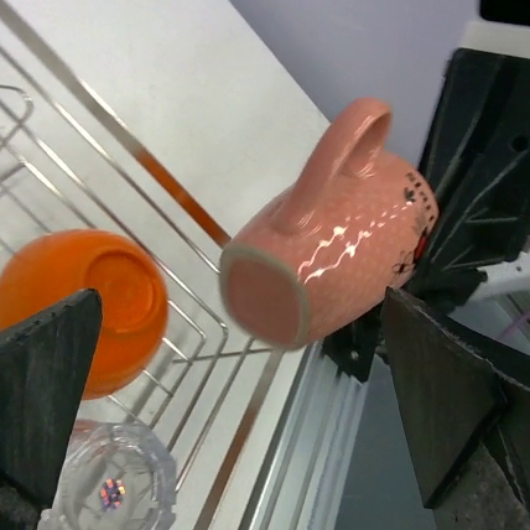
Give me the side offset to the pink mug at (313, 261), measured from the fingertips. right: 0.027 meters
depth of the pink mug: approx. 0.173 meters
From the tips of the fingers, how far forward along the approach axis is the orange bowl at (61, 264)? approx. 0.103 meters
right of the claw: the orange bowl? no
